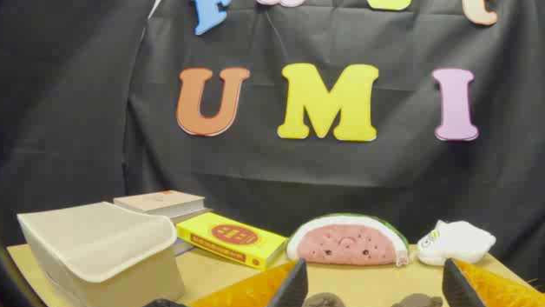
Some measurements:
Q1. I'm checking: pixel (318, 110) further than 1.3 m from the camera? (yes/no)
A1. No

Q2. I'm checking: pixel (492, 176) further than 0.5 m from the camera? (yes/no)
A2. Yes

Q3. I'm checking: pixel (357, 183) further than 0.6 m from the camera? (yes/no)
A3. Yes

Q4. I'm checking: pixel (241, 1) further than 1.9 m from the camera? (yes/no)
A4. No

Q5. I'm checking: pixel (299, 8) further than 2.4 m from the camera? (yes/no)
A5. No

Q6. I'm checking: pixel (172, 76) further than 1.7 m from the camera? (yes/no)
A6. No

